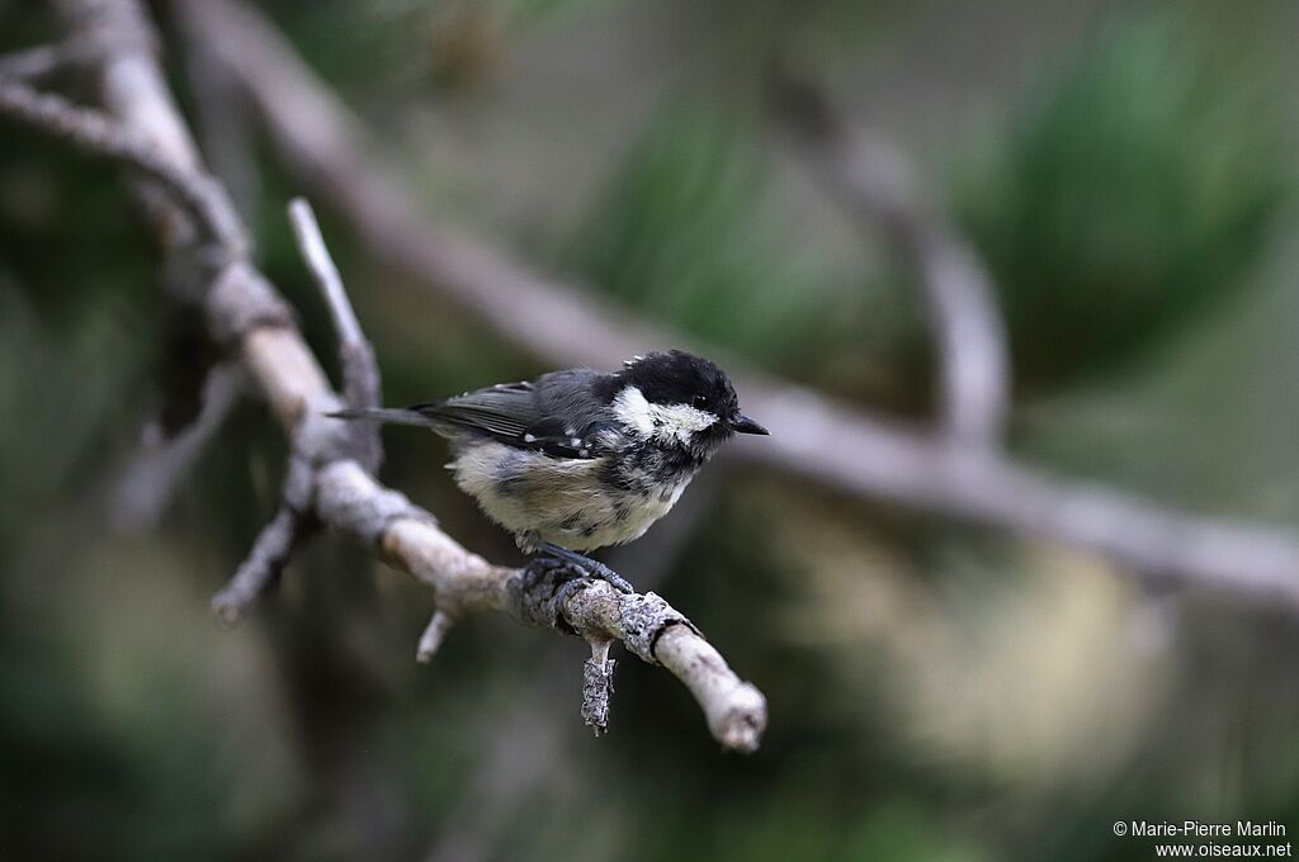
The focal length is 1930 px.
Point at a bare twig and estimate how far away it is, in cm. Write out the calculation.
Pixel: (921, 251)
Edge pixels: (783, 69), (1005, 422)
Apparent size = √((1005 - 783)² + (422 - 69)²) = 417 px
Physical size ≈ 13.3 cm
Depth = focal length · physical size / apparent size = 1930 · 13.3 / 417 = 61.6 cm
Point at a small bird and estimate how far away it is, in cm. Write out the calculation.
Pixel: (584, 448)
Edge pixels: (338, 417), (763, 429)
Apparent size = √((763 - 338)² + (429 - 417)²) = 425 px
Physical size ≈ 10.6 cm
Depth = focal length · physical size / apparent size = 1930 · 10.6 / 425 = 48.1 cm
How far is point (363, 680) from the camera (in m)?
0.53
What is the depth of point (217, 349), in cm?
48.7
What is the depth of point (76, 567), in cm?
57.7
